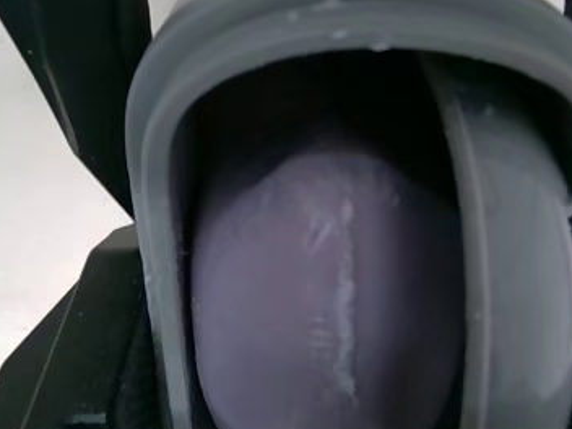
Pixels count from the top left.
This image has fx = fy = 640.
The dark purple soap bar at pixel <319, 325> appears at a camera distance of 5.4 cm.
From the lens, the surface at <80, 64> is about 6.1 cm away.
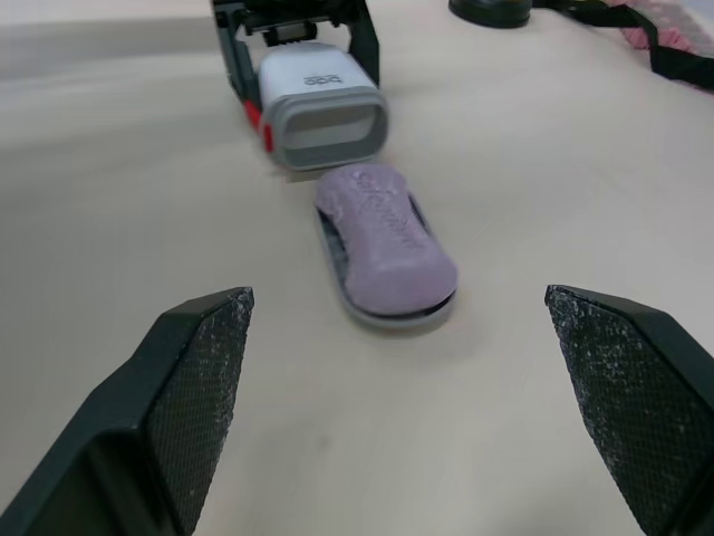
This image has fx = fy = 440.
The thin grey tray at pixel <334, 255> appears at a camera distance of 20.0 cm.
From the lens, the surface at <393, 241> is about 18.5 cm away.
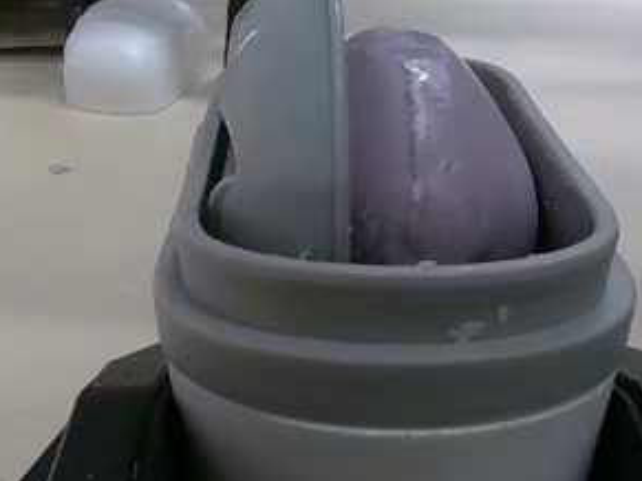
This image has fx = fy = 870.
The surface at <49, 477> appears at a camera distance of 6.6 cm.
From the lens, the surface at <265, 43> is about 7.8 cm away.
